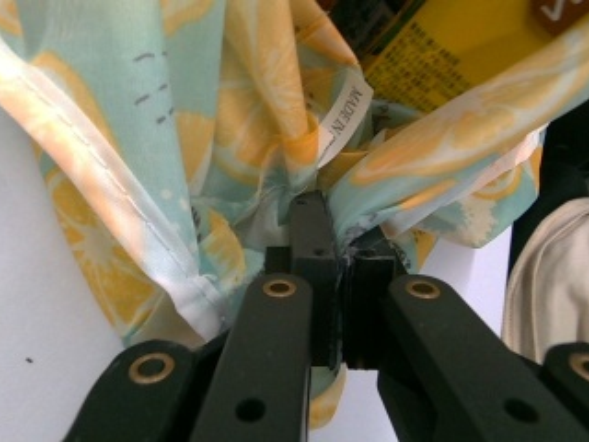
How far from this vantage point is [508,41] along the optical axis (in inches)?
3.99

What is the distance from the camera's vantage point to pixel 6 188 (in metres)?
0.107

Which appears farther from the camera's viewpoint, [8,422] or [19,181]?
[19,181]

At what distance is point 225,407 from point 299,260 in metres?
0.035

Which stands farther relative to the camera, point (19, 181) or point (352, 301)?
point (19, 181)

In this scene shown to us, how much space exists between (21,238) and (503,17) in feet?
0.444

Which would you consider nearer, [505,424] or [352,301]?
[505,424]

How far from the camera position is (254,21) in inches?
3.73

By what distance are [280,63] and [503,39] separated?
5.7 centimetres

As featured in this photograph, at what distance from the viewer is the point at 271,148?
0.329 feet

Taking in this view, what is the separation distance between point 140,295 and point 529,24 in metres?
0.113

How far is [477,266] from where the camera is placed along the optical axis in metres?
0.186

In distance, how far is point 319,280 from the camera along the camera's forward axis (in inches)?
3.09

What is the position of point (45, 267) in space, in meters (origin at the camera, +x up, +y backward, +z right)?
(-0.012, -0.103, -0.066)

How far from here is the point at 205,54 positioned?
9.2 cm

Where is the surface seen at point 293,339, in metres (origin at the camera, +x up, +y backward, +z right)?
(-0.018, -0.060, 0.000)

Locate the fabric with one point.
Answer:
(172, 139)

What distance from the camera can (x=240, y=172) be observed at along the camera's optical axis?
0.101m
